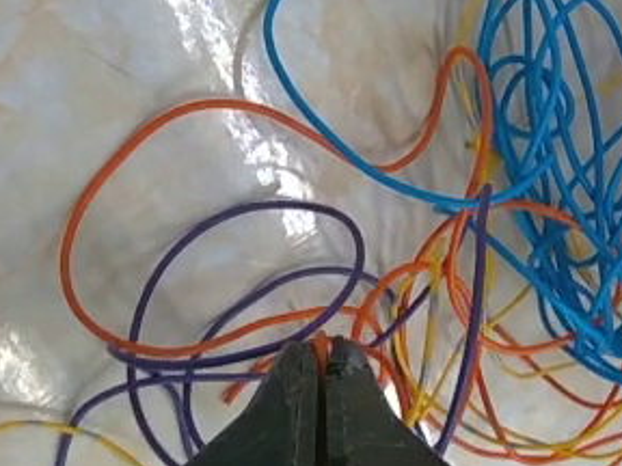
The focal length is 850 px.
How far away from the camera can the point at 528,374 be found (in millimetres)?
248

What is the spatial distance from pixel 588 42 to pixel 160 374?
141 millimetres

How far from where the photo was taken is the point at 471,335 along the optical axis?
0.681 feet

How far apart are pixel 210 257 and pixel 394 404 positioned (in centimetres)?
7.0

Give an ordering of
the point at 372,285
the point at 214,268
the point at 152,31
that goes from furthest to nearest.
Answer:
the point at 372,285 > the point at 214,268 > the point at 152,31

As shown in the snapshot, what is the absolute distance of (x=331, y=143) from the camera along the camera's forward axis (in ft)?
0.65

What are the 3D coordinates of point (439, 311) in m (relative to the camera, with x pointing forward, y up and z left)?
(0.226, -0.021, -0.035)

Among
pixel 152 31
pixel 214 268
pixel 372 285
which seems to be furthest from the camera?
pixel 372 285

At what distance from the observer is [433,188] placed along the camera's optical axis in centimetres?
21.5

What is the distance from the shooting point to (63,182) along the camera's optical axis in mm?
172

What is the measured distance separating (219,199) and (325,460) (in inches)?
4.06

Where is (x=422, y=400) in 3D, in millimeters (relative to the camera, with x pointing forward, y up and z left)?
(230, -46, -31)

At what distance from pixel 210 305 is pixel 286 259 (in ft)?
0.07

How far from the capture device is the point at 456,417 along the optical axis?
210mm

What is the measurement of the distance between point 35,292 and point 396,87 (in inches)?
3.72

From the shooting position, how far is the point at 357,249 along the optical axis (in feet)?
0.69

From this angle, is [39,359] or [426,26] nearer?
[39,359]

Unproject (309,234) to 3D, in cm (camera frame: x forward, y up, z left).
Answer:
(20.2, 0.0, 0.0)

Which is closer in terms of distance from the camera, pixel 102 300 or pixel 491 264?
pixel 102 300

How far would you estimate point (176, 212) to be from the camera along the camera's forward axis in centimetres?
18.5

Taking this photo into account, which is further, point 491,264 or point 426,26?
point 491,264

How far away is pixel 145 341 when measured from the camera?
19.0 centimetres

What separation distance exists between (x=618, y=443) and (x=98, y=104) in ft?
0.67
